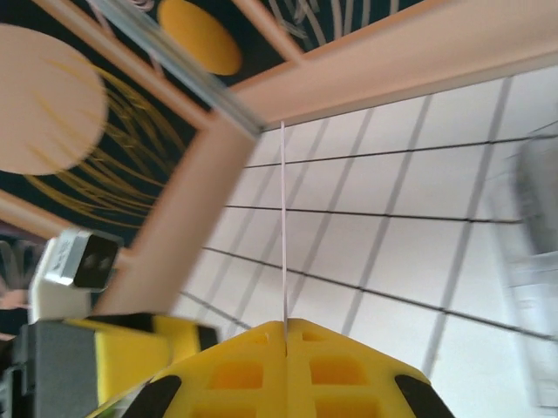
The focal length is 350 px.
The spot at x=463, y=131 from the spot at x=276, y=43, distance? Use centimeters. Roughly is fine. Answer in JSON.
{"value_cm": 35}
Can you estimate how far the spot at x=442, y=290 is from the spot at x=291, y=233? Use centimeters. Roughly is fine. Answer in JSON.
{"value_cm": 26}
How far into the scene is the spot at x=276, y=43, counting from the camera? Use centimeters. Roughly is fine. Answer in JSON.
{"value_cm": 59}
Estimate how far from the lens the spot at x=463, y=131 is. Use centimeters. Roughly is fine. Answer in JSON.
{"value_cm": 42}
